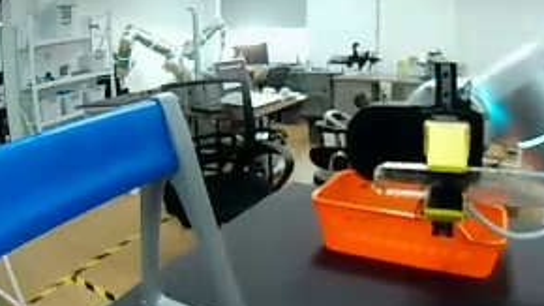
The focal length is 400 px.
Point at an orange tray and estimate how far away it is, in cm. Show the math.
Position in the image: (362, 222)
Edges: (314, 199), (491, 270)
Size in the image = √((491 - 314)² + (270 - 199)²) = 191 px
Actual size ≈ 28.3 cm
Distance = focal length × actual size / size in the image = 400 × 28.3 / 191 = 59.3 cm
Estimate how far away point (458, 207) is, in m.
0.23
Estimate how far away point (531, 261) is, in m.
0.60
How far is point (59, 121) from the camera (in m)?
3.65
